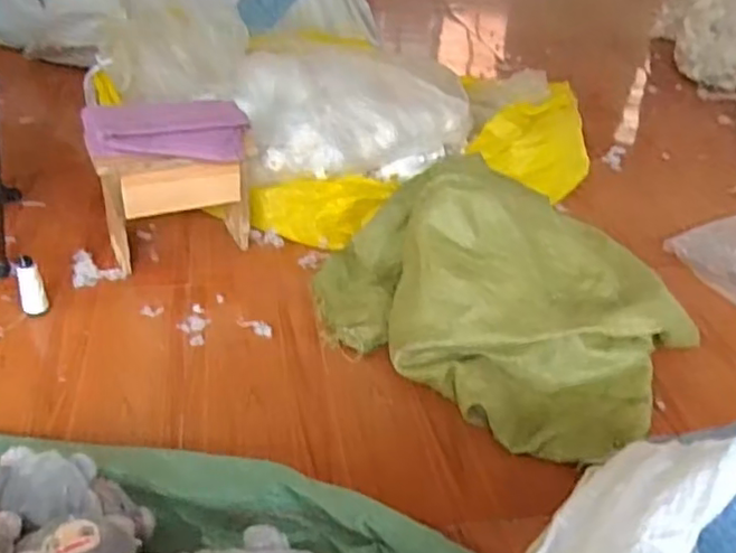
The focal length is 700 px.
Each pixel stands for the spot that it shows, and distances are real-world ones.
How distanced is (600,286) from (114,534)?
2.878 ft

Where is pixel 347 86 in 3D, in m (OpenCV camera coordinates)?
(-0.046, -0.422, 1.547)

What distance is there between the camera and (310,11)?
6.958ft

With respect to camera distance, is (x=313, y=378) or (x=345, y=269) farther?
(x=345, y=269)

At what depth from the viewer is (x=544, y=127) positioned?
172.1 cm

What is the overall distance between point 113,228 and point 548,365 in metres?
0.860

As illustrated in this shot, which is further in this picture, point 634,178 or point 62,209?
point 634,178

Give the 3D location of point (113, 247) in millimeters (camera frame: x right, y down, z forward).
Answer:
(-512, -57, 1401)

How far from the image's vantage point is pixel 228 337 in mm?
1224

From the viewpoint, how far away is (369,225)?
143.5 centimetres

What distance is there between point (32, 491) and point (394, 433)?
49.8 centimetres

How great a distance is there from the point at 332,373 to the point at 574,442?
0.398m

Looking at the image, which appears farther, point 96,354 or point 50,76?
point 50,76

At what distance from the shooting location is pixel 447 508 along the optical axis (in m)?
0.972

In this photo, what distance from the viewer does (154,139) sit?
4.050 ft

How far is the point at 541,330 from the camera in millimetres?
1186

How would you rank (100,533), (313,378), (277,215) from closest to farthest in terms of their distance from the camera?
1. (100,533)
2. (313,378)
3. (277,215)

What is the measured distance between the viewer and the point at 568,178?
1.747 m

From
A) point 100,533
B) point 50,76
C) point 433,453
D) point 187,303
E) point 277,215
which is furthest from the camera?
point 50,76

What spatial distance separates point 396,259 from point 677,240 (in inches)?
25.98

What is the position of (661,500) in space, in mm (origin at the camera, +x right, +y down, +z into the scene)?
(297, 227, 704)

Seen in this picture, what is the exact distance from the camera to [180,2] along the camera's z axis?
183.9 centimetres

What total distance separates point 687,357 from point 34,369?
1137 mm
